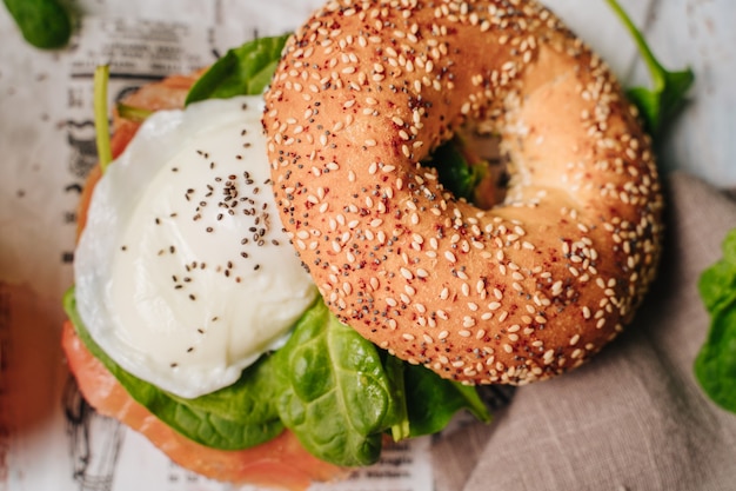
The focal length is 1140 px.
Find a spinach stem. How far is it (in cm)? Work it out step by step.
Location: (101, 115)
Edges: (100, 65), (104, 172)
Size in the image = √((104 - 100)² + (172 - 65)²) = 107 px
Physical size ≈ 2.9 cm
Depth = focal length × physical size / size in the image = 1140 × 2.9 / 107 = 30.9 cm
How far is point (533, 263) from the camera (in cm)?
27.8
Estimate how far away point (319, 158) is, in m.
0.271
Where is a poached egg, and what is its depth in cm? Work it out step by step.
Location: (189, 252)
Edges: (178, 393), (203, 101)
Size in the image = √((203 - 178)² + (393 - 101)²) = 293 px
Physical size ≈ 7.5 cm
Depth = focal length × physical size / size in the image = 1140 × 7.5 / 293 = 29.2 cm
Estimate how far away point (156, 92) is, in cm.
32.7
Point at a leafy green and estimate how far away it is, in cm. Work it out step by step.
Location: (207, 411)
Edges: (66, 312), (280, 430)
Size in the image = √((280 - 66)² + (430 - 312)²) = 244 px
Physical size ≈ 6.7 cm
Depth = focal length × physical size / size in the image = 1140 × 6.7 / 244 = 31.3 cm
